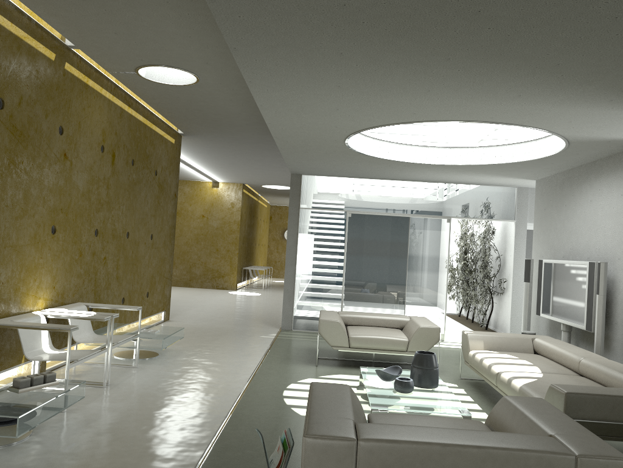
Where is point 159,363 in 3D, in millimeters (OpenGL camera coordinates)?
(-1743, -1485, -6195)

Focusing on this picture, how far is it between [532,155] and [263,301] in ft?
28.3

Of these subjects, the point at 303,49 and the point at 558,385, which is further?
the point at 558,385

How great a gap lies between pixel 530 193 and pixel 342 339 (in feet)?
15.7

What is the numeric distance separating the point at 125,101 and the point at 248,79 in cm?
348

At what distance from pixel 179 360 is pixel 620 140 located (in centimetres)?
538

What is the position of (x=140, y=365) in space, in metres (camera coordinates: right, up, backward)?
(-1.90, -1.47, -6.02)

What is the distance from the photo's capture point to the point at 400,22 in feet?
9.81

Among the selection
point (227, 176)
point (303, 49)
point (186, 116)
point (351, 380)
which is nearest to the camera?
point (303, 49)

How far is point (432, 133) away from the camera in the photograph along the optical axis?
6835 mm

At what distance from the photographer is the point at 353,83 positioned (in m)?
4.13

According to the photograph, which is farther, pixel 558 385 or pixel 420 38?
pixel 558 385

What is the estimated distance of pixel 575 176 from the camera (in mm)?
7070

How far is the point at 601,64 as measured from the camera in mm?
3440

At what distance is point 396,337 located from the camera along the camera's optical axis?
654 cm

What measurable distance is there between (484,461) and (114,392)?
11.9 ft

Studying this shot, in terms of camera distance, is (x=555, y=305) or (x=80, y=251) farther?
(x=555, y=305)

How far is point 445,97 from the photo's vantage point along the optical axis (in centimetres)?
434

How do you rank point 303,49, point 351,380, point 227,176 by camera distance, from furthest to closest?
point 227,176
point 351,380
point 303,49

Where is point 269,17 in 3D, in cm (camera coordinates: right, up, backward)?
(-23, 122, -303)

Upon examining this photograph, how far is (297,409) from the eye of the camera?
4766 mm

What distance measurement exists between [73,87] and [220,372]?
3408mm

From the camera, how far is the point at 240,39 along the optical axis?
339cm
